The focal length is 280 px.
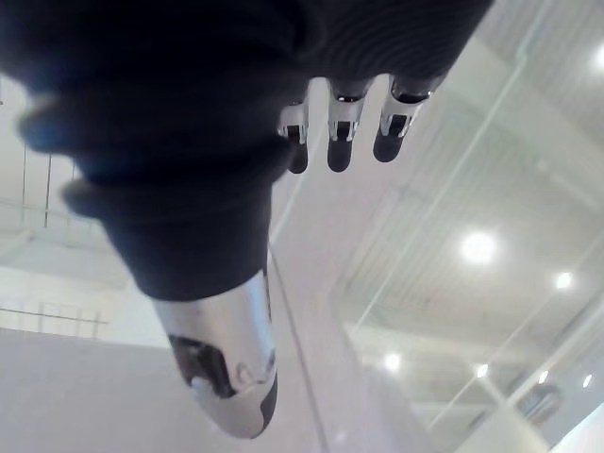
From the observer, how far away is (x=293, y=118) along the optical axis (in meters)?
0.127

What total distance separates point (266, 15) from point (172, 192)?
3.5 cm

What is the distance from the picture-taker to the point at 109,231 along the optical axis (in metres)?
0.065

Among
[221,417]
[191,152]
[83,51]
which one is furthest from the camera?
[221,417]

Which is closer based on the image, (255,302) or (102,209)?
(102,209)

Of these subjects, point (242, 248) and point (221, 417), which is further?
point (221, 417)

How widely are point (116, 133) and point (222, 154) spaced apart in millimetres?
21

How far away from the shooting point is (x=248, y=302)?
0.251 feet

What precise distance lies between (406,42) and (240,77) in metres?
0.040

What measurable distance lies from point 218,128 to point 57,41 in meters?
0.030

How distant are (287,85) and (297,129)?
74 mm

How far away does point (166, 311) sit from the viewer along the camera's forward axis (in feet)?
0.239

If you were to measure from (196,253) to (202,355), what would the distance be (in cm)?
3.4

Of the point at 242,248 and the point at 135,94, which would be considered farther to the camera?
the point at 242,248

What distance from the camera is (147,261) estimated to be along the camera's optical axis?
6.4 centimetres

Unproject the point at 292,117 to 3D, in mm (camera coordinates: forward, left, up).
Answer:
(126, 1, 53)

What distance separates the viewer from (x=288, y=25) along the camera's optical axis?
0.175ft

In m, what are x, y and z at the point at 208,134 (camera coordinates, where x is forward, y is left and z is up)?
(0.064, 0.019, 0.023)

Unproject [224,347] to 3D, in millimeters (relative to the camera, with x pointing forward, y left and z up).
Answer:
(77, 19, -30)

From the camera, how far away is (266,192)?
6.5cm

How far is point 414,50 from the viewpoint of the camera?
0.068m

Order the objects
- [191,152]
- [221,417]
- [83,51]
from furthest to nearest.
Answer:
1. [221,417]
2. [191,152]
3. [83,51]

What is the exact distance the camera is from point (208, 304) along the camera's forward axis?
0.070 meters
